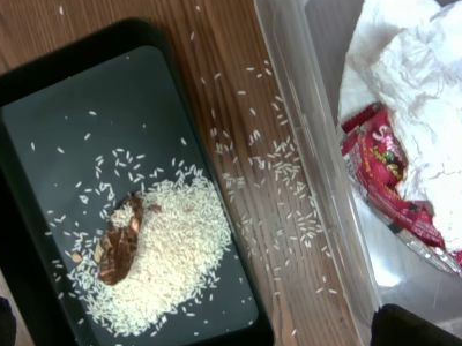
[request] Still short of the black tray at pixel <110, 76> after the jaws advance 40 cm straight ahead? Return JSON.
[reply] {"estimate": false}
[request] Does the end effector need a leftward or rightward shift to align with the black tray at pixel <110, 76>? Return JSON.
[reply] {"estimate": "left"}
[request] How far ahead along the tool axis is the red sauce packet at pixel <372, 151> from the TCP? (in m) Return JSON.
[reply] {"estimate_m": 0.176}
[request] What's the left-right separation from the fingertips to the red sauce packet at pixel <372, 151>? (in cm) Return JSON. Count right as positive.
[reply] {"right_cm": 12.4}
